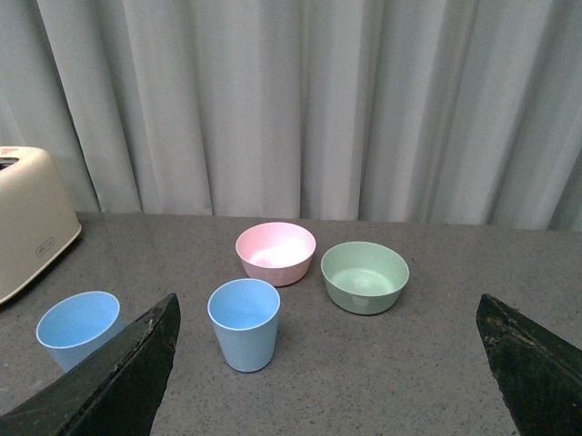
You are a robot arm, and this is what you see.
Prompt: Please find the distance between the light blue tapered plastic cup at column 243, row 306 and the gripper's fingertips. Answer in centimetres.
Response: 34.3

